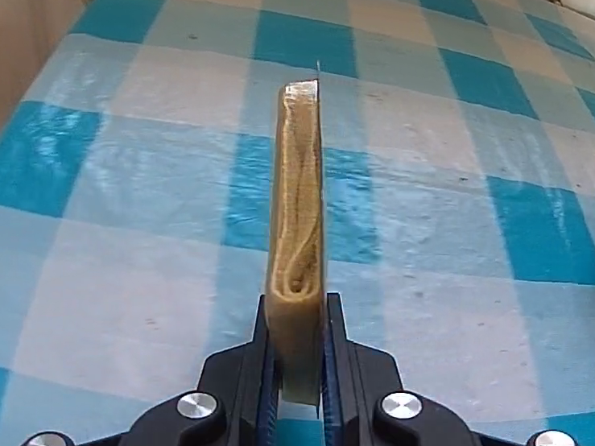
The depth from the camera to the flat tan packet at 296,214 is 0.09 m.
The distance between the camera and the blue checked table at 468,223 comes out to 0.19 m.
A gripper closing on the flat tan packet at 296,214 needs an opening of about 0.01 m.
